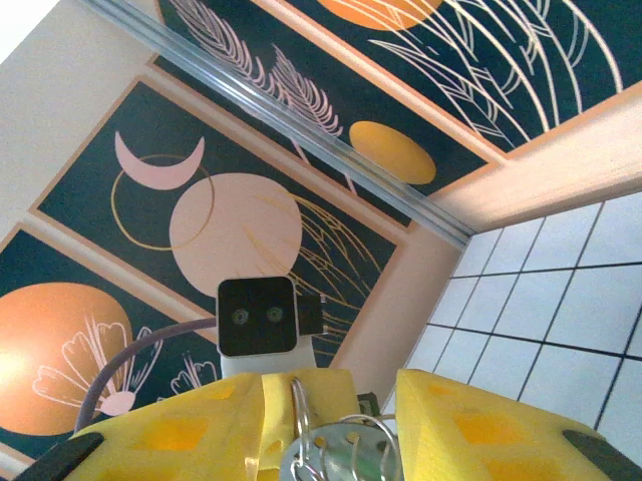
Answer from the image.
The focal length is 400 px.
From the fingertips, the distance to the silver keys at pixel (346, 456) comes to 3 cm.
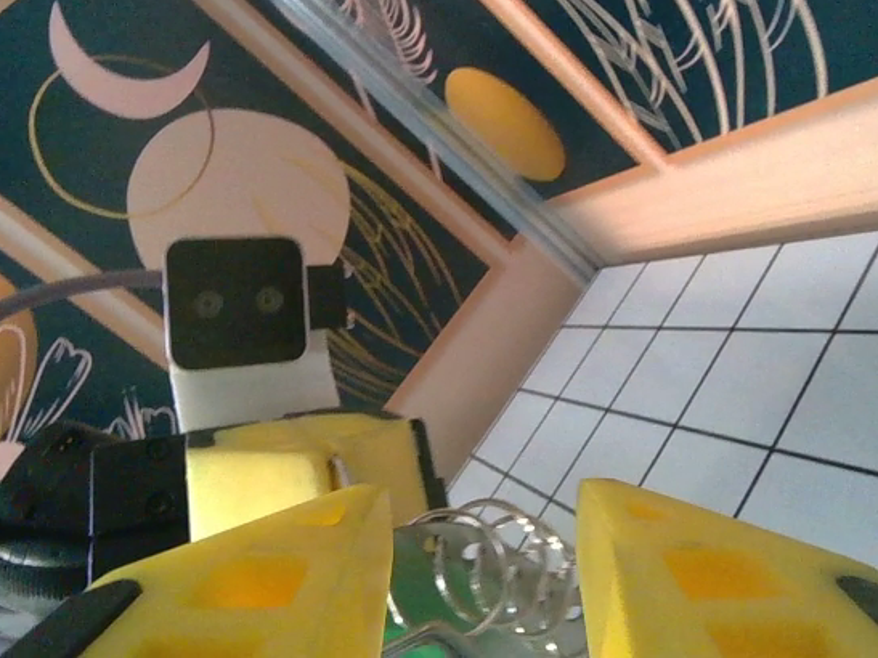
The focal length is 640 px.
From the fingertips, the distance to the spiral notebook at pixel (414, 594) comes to 4 cm.
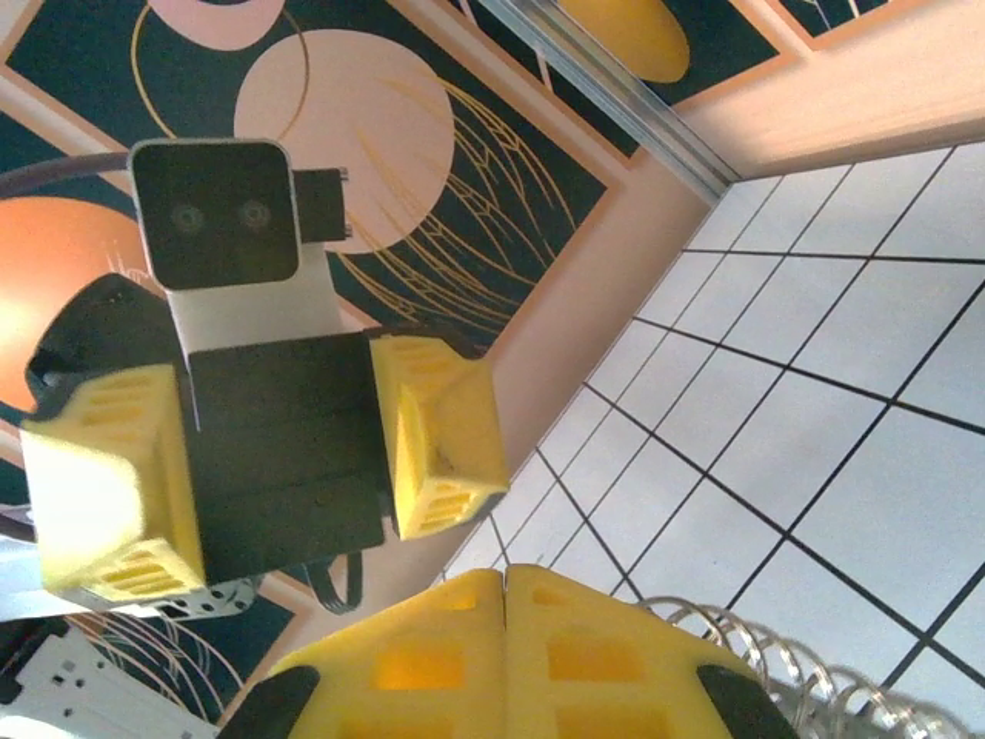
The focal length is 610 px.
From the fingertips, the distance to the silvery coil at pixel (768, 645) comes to 31 cm.
